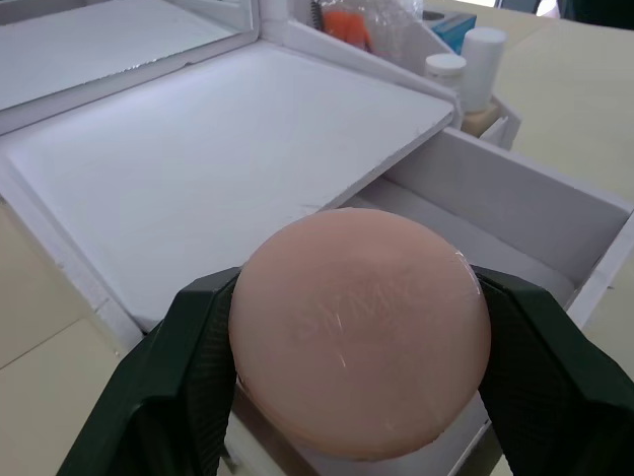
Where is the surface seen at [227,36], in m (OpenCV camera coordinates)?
(-0.048, -0.108, 0.210)

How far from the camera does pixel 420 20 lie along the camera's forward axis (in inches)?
10.81

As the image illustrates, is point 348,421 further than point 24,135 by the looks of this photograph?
No

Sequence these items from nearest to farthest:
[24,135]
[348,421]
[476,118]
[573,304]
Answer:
1. [348,421]
2. [573,304]
3. [24,135]
4. [476,118]

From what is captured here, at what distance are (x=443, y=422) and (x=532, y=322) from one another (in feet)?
0.080

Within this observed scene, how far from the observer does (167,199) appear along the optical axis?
0.140m

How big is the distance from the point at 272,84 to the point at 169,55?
54mm

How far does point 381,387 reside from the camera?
0.242 ft

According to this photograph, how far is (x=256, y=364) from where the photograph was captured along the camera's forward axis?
0.079 metres

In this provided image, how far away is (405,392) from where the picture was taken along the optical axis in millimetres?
73

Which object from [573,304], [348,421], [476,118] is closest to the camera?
[348,421]

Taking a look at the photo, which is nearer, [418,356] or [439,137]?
[418,356]

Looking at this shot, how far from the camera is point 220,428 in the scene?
81 mm

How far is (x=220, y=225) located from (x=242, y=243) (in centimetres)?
1.2

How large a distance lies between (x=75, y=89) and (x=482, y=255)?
190 mm

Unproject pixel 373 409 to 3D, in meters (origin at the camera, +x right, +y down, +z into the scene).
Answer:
(0.010, 0.031, 0.072)

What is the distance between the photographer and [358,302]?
8.0 centimetres

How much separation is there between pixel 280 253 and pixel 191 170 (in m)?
0.080

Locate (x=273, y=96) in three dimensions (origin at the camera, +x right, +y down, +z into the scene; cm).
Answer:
(-2.1, -6.7, 19.0)

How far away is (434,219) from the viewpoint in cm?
18.8

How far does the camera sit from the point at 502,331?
81 mm

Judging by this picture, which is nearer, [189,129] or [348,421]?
[348,421]

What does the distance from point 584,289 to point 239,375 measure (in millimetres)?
99
